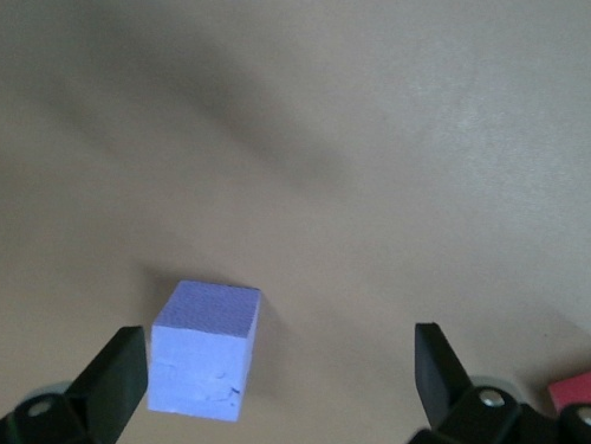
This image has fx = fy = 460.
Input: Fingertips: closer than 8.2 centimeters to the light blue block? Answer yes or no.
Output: No
